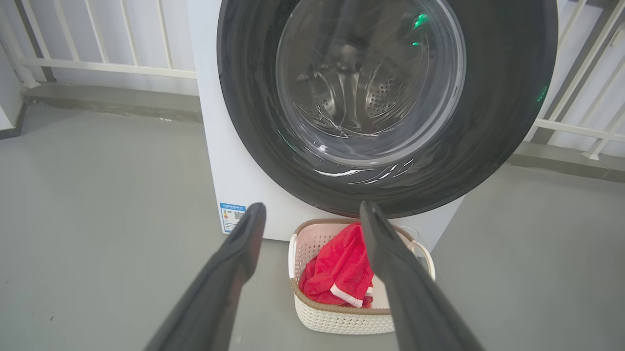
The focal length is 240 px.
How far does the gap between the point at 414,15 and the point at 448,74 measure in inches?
4.83

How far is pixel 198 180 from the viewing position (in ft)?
2.744

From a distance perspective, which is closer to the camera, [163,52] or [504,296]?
[504,296]

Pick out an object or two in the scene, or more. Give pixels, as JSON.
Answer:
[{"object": "door", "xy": [488, 121]}]

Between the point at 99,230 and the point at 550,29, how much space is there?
1.014 metres

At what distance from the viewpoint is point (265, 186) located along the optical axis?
0.581m

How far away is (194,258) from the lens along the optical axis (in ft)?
1.951

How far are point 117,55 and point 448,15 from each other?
1445 millimetres

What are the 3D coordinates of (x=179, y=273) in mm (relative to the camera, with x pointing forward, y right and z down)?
(555, -323, 209)

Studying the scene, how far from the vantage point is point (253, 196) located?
23.61 inches

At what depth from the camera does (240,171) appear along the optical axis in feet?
1.841

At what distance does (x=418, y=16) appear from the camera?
0.401m

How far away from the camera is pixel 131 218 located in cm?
65.2

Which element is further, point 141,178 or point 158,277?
point 141,178

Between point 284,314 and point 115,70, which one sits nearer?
point 284,314

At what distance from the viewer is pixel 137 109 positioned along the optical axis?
3.633 ft

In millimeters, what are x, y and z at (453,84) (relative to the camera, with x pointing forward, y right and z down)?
(435, 259, -190)

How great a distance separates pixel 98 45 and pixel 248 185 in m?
1.209
